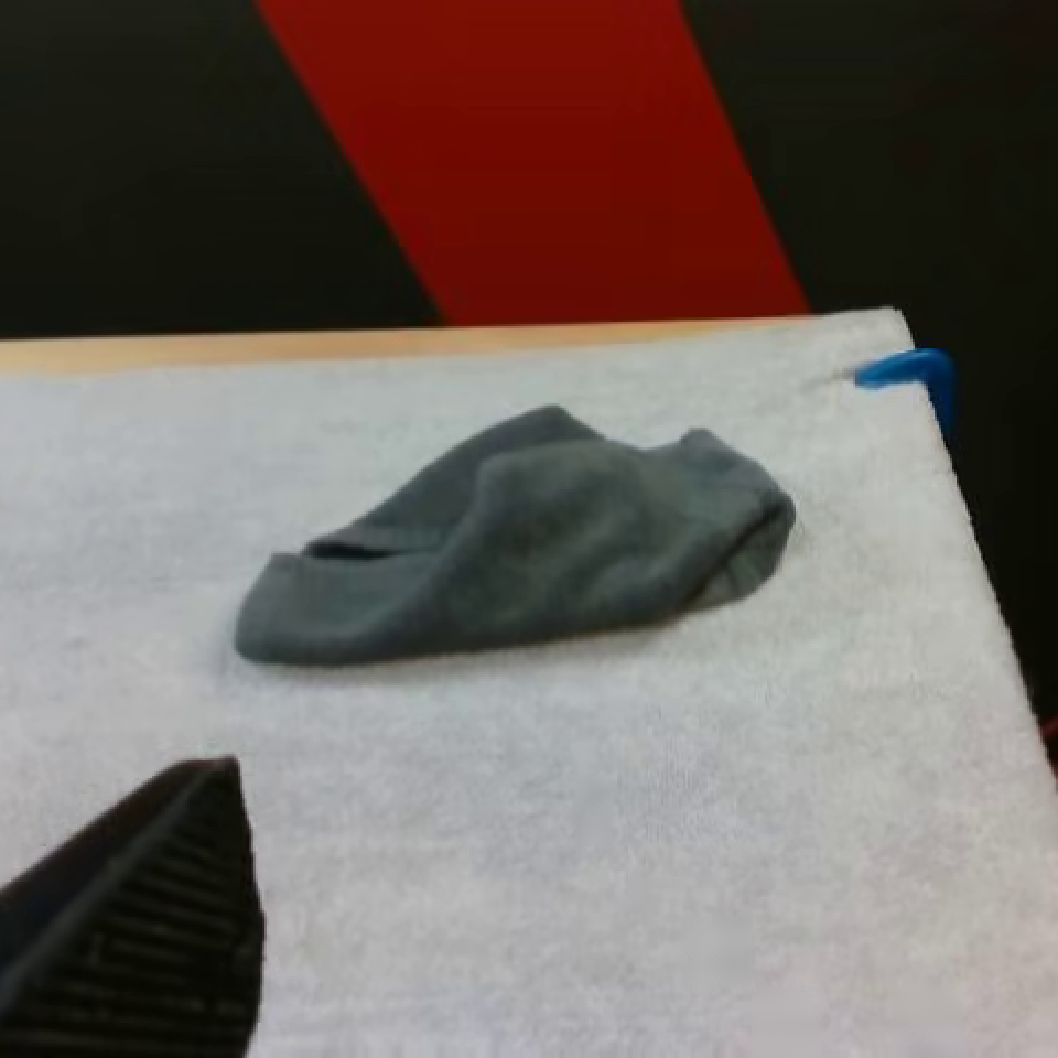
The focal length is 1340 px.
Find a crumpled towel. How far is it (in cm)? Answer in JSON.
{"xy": [519, 536], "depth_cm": 57.6}
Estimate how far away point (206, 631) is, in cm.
58.8
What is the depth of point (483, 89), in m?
0.96
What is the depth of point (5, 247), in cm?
100.4
